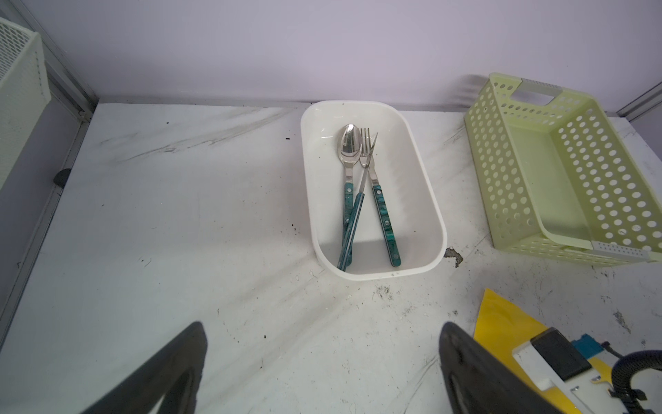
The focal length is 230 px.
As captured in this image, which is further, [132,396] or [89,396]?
[89,396]

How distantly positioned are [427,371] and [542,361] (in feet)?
0.365

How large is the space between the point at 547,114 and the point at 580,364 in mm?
447

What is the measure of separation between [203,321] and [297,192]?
0.189 meters

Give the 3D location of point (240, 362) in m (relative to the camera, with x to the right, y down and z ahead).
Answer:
(-0.092, 0.160, 0.252)

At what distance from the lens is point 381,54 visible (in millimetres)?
397

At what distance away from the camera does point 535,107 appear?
44.2 centimetres

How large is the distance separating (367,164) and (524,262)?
275 mm

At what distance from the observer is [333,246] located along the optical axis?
318mm

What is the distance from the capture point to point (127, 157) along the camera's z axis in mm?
337

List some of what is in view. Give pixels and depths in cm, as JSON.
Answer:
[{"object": "utensils", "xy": [361, 193], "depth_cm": 34.0}, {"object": "white tray", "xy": [426, 215], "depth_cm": 31.6}]

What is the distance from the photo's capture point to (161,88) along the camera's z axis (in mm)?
403

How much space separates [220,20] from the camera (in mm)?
330

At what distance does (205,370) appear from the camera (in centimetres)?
24.6

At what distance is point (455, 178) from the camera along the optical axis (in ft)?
1.314

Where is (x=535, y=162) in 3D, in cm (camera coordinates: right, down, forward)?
(40.2, -7.4, 44.3)

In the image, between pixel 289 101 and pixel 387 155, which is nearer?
pixel 387 155
